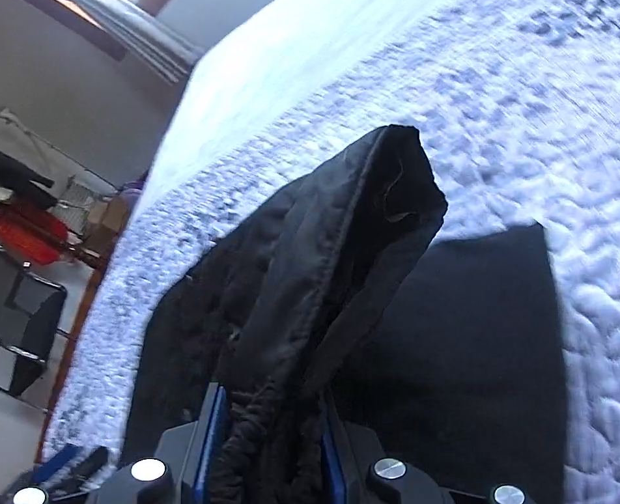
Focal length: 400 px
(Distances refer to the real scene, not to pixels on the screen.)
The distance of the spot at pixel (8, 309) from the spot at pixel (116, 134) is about 4.4ft.
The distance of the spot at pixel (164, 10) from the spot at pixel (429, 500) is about 7.5ft.
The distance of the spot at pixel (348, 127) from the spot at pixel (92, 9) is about 6.3ft.
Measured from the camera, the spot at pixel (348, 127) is 1.6ft away.
